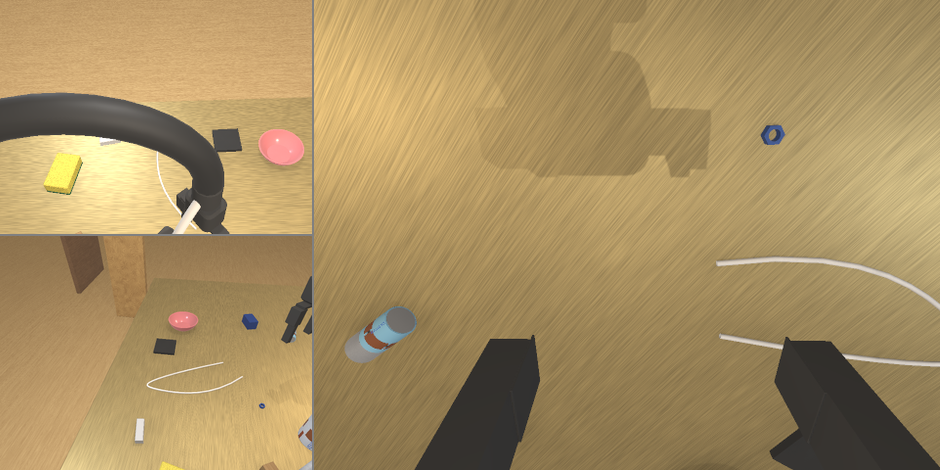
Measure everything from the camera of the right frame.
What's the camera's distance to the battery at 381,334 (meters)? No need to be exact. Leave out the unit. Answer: 0.25
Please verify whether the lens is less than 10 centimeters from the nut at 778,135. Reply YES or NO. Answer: NO
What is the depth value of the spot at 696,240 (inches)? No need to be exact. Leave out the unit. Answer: 10
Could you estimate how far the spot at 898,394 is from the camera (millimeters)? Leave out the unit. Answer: 329
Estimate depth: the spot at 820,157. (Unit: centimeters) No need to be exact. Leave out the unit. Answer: 23
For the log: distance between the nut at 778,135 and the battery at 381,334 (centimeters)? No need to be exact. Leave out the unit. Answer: 34
